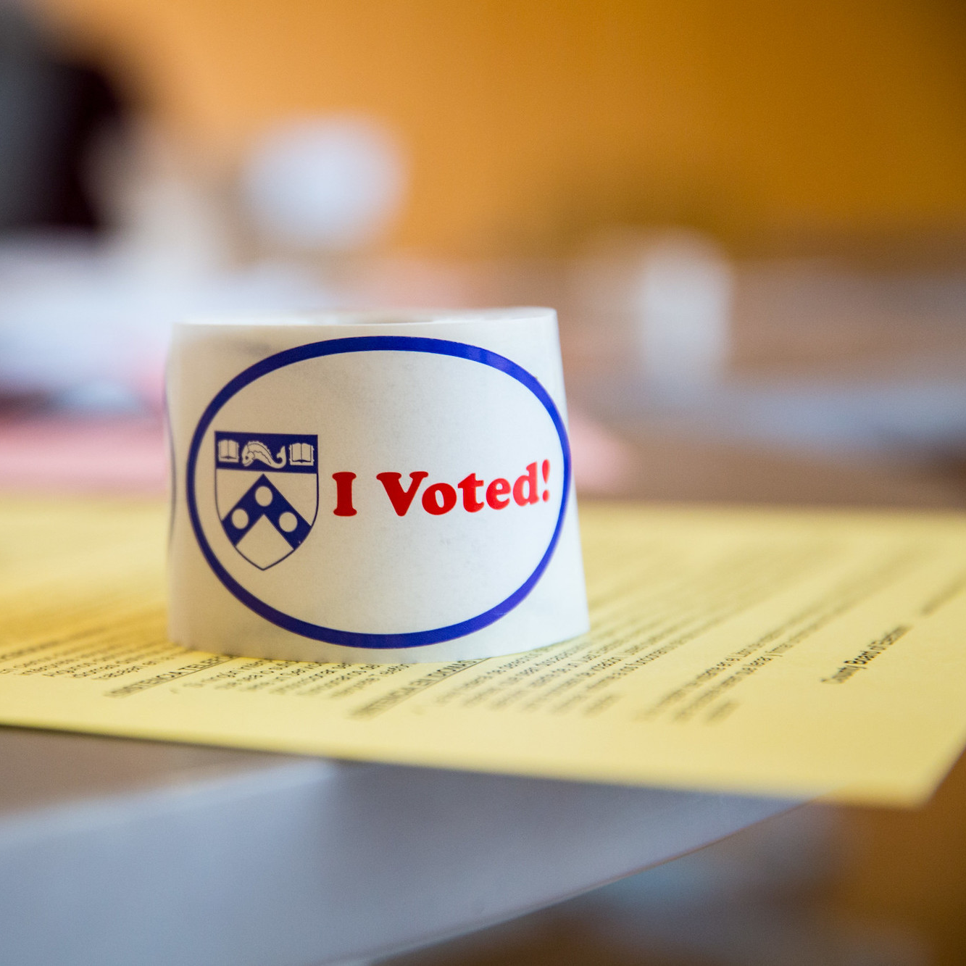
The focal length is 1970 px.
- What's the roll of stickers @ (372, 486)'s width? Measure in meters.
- 0.054m.
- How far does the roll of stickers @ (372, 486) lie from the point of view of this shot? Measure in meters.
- 0.260m.
